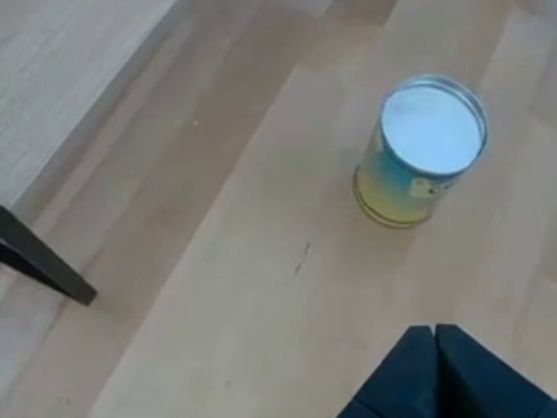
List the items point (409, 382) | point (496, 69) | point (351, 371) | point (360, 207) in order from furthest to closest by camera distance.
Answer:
point (496, 69) → point (360, 207) → point (351, 371) → point (409, 382)

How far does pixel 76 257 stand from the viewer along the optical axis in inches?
16.18

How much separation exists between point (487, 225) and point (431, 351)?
1.216 ft

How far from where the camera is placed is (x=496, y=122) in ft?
1.53

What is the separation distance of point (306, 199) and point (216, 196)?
0.211 feet

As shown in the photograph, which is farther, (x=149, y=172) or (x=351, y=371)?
(x=149, y=172)

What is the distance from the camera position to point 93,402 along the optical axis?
37.7 centimetres

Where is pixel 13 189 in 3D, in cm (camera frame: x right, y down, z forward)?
(-11.1, -0.8, 27.0)

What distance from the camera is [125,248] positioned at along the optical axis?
0.41m

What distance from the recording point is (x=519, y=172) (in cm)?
45.0

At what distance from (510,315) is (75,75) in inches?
12.52

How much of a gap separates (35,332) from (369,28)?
33.8 centimetres

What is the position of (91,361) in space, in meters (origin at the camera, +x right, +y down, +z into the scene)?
(-0.116, 0.097, 0.387)

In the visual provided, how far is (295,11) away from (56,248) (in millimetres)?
260

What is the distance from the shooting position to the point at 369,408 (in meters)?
0.07

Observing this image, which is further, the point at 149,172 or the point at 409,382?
the point at 149,172

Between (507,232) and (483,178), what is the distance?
4.7cm

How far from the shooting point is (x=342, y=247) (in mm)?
421

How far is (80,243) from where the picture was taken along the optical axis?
415mm

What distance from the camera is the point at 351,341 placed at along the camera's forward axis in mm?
396

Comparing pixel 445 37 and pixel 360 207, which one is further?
pixel 445 37

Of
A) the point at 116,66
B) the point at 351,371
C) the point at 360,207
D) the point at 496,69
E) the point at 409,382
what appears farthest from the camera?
the point at 496,69

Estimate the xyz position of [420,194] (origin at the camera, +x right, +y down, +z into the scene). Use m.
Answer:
(0.091, -0.009, 0.368)
